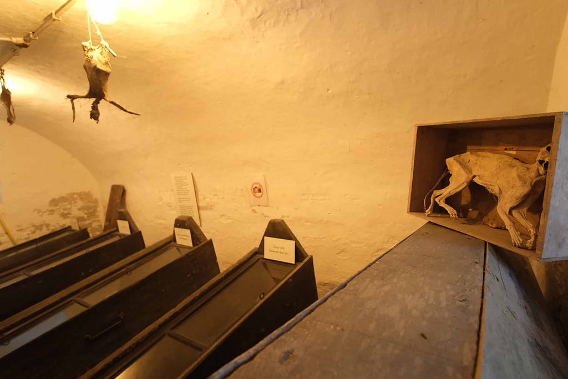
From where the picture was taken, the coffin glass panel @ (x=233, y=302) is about 105.5 cm away.
